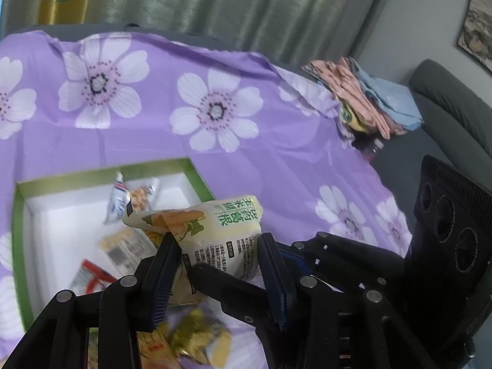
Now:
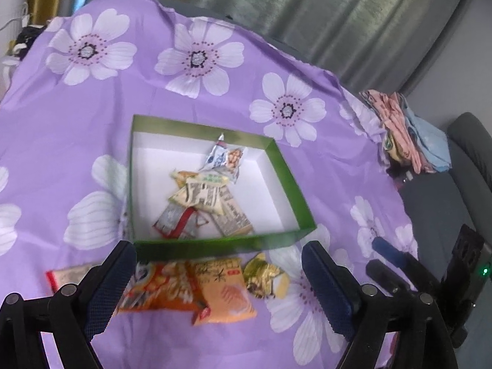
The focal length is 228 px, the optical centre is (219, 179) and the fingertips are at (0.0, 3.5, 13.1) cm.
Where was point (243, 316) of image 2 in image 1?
out of view
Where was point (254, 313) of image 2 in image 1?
out of view
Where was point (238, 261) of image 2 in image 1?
[160, 332]
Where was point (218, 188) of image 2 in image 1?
[126, 242]
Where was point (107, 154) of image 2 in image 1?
[9, 230]
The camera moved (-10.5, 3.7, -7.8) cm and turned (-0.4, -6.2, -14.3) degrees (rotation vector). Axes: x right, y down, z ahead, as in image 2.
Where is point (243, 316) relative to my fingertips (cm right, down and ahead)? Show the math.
Same point in image 1: out of view, so can't triangulate
Depth ~ 24.6 cm
Right of the camera ~ 2.9 cm
Down from the camera ~ 17.0 cm
From the fingertips = (right, down, depth) - fingertips = (2.9, 17.0, 24.6) - (0.0, 3.5, 13.1) = (2.9, 13.5, 11.5) cm
Between the fingers? no
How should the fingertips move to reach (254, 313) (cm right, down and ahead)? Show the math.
Same point in image 1: out of view, so can't triangulate
Depth ~ 25.2 cm
Right of the camera ~ 4.4 cm
Down from the camera ~ 17.0 cm
From the fingertips = (right, down, depth) - fingertips = (4.4, 17.0, 25.2) - (0.0, 3.5, 13.1) = (4.4, 13.5, 12.1) cm
Between the fingers? no
